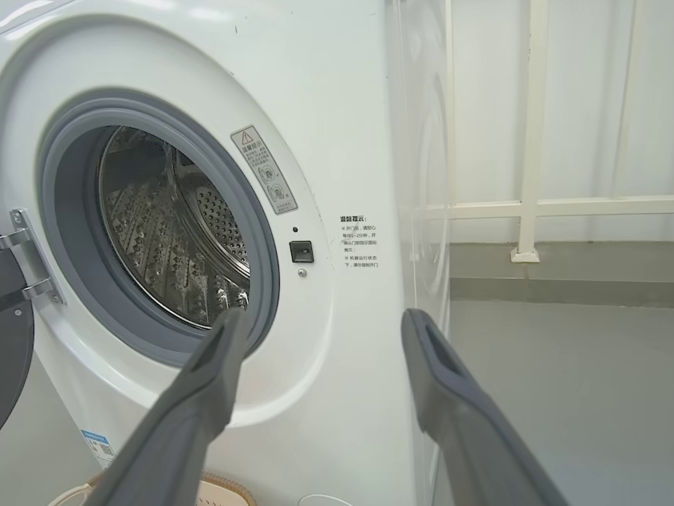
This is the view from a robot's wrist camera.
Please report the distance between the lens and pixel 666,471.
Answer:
around 574 millimeters
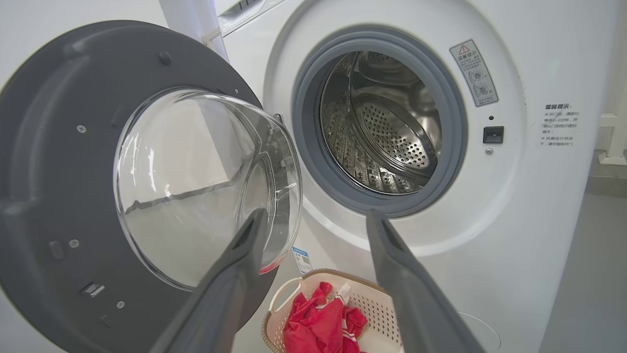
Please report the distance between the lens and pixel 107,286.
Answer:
around 207 millimeters
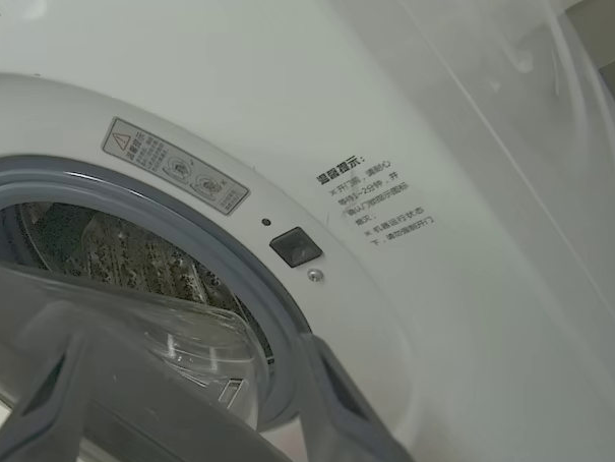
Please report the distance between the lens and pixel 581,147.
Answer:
around 379 millimeters
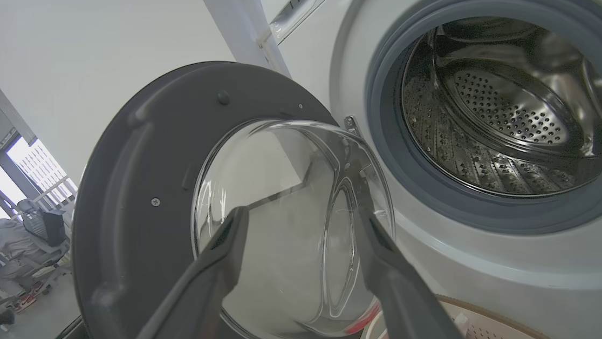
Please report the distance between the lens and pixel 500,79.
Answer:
around 554 millimeters
